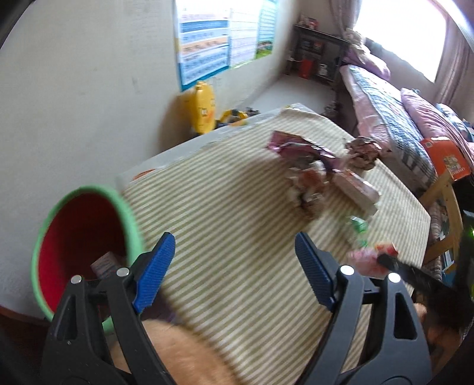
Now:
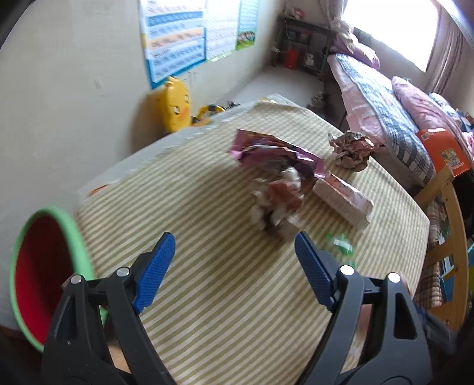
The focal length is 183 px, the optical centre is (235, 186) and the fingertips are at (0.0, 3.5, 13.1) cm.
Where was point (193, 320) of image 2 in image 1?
[242, 281]
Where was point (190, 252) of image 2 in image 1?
[237, 225]
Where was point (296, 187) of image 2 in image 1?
[322, 175]
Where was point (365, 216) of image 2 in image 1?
[373, 203]
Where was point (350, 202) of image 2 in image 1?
[361, 191]
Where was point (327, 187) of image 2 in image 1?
[343, 179]
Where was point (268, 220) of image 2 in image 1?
[302, 199]
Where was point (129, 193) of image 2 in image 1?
[177, 177]
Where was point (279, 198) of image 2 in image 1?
[310, 182]
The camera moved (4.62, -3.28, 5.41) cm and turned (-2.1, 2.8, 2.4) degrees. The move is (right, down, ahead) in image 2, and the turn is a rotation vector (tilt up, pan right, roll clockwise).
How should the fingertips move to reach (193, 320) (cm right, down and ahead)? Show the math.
Match in image 1: (242, 281)
Lens distortion: too large to triangulate
Estimated depth ≈ 15.4 cm
Right of the camera ≈ -4.6 cm
Down from the camera ≈ 14.5 cm
From the fingertips = (right, down, depth) - fingertips = (-4.6, 14.5, 15.4) - (0.0, 3.5, 13.1) = (-4.6, 11.0, 2.3) cm
Would closing now pinch that exact spot? no
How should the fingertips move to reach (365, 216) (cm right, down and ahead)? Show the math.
Match in image 1: (373, 203)
Lens distortion: too large to triangulate
Estimated depth ≈ 21.2 cm
Right of the camera ≈ 18.6 cm
Down from the camera ≈ 4.4 cm
From the fingertips = (right, down, depth) - fingertips = (18.6, 4.4, 21.2) - (0.0, 3.5, 13.1) = (18.6, 0.9, 8.1) cm
Would closing now pinch that exact spot? no
